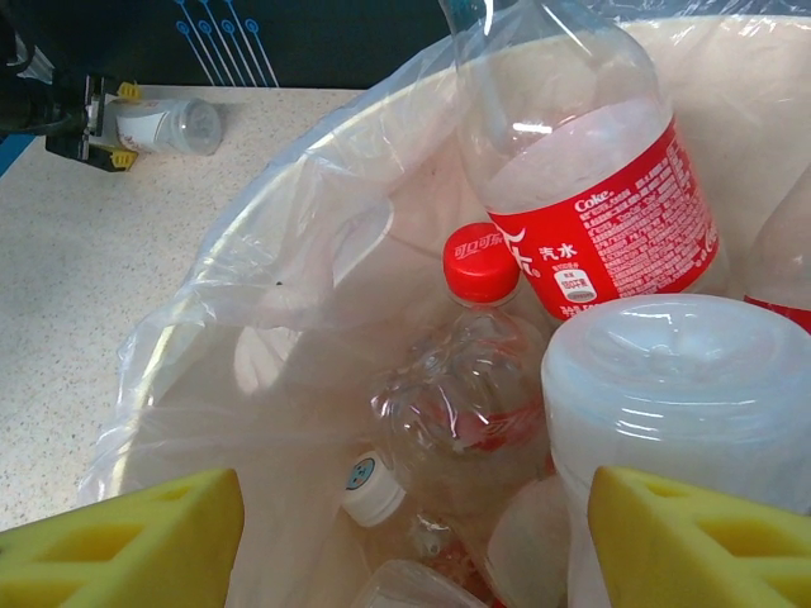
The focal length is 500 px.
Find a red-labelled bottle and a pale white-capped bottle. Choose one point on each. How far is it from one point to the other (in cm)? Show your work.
Red-labelled bottle: pixel (596, 215), depth ≈ 13.9 cm
Pale white-capped bottle: pixel (684, 381), depth ≈ 10.2 cm
Offset in the image plane ≈ 4.2 cm
Depth offset = 13.9 − 10.2 = 3.7 cm
Straight-line distance = √(offset in the image plane² + depth offset²) = √(4.2² + 3.7²) = 5.6 cm
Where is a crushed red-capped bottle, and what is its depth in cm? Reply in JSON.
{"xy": [475, 367], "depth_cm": 16.4}
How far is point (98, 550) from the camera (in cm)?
7.1
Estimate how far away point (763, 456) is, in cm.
9.2
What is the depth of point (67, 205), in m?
0.650
